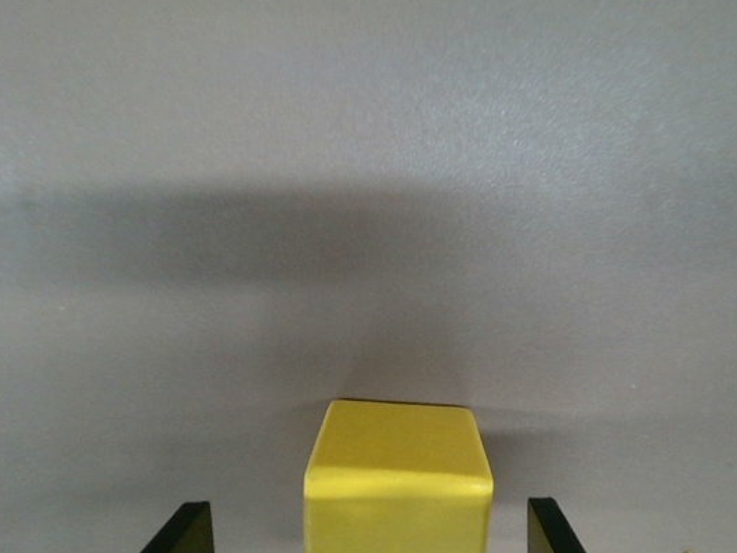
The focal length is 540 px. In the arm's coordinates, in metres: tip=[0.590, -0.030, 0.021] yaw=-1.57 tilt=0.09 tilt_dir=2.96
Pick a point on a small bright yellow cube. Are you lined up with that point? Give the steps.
Small bright yellow cube: at (397, 479)
Going straight down, the gripper lands at: (370, 509)
Gap right in the picture: about 0.009 m
Gap up in the picture: about 0.020 m
Picture right, in the arm's axes = (cos(yaw), sin(yaw)) = (cos(-1.57), sin(-1.57)) = (0.001, -1.000)
Picture up, in the arm's axes = (-sin(yaw), cos(yaw)) = (1.000, 0.001)
Move = gap right * picture right + gap up * picture up = 0.009 * (0.001, -1.000) + 0.020 * (1.000, 0.001) = (0.020, -0.009) m
Target = tip + move = (0.590, -0.030) + (0.020, -0.009) = (0.610, -0.039) m
Distance to move = sqrt(0.020^2 + (-0.009)^2) = 0.022 m
Lined up (within 0.02 m)? 0.022 >= 0.02, so no
